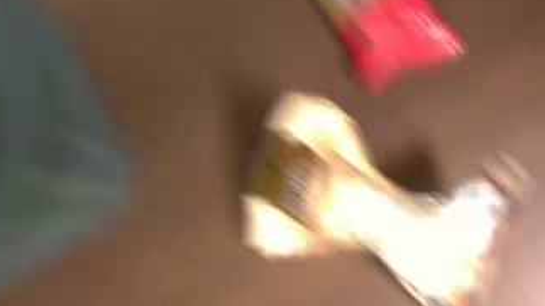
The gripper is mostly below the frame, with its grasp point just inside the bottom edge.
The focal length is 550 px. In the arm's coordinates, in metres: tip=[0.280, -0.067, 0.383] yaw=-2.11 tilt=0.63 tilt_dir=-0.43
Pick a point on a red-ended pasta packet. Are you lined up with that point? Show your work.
Red-ended pasta packet: pixel (398, 38)
Where the gripper would land if lowered vertically: (311, 232)
Gap right in the image ≈ 0.078 m
Gap up in the image ≈ 0.168 m
Image right, in the arm's axes = (cos(yaw), sin(yaw)) = (cos(-2.11), sin(-2.11)) = (-0.513, -0.858)
Image up, in the arm's axes = (-sin(yaw), cos(yaw)) = (0.858, -0.513)
Move = gap right × image right + gap up × image up = 0.078 × (-0.513, -0.858) + 0.168 × (0.858, -0.513) = (0.104, -0.153) m
Target = tip + move = (0.280, -0.067) + (0.104, -0.153) = (0.384, -0.220) m
Length of the move = √(0.104² + (-0.153)²) = 0.185 m
Lined up (within 0.02 m)? 0.185 ≥ 0.02, so no
